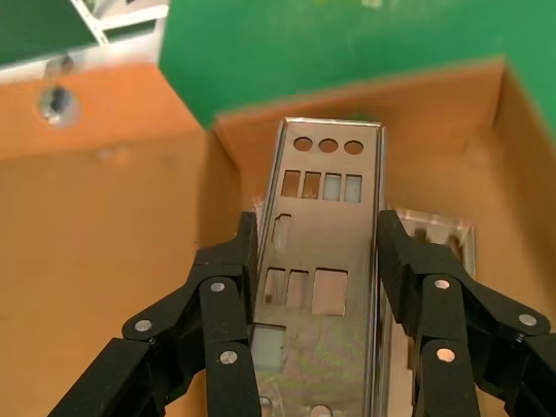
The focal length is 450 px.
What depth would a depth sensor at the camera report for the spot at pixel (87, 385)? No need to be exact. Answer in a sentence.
The spot at pixel (87, 385) sits about 4in away.
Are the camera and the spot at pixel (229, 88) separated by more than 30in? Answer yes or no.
no
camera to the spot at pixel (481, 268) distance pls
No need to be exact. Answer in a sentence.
It's 9in away.
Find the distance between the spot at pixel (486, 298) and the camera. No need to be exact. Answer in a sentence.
The depth is 4in.
